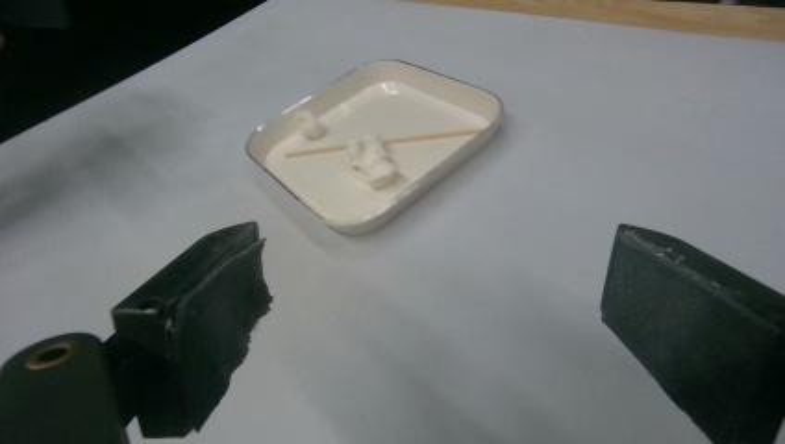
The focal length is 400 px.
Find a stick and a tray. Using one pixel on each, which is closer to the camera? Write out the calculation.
Stick: pixel (417, 139), depth ≈ 29.0 cm
Tray: pixel (371, 222), depth ≈ 23.5 cm
Compare the depths: 23.5 < 29.0
Closer: tray
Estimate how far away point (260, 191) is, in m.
0.294
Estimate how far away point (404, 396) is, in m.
0.177
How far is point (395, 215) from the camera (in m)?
0.249
